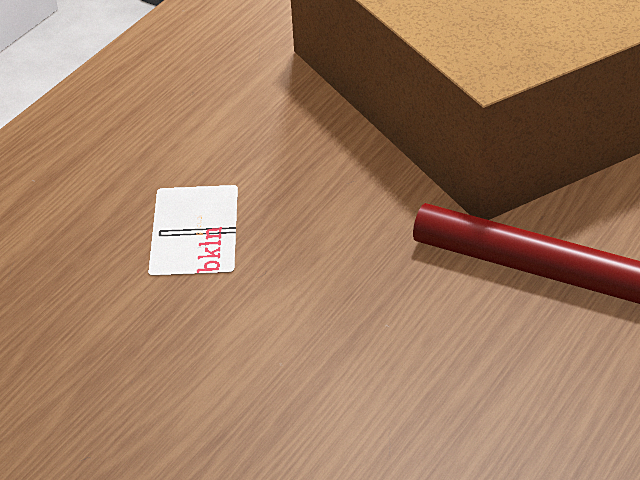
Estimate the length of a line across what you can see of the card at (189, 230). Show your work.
Actual span ~ 5.3 cm
Opposite edges: (153, 230), (235, 230)
Span in pixels = 235 - 153 = 82 px
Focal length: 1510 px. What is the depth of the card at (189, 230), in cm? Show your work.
Distance from the camera = focal length * actual span / span in pixels = 1510 * 5.3 / 82 = 97.6 cm
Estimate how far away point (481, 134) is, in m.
0.926
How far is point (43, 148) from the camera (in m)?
1.055
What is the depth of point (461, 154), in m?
0.958
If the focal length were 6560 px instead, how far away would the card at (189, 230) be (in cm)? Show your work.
Distance from the camera = focal length * actual span / span in pixels = 6560 * 5.3 / 82 = 424.0 cm
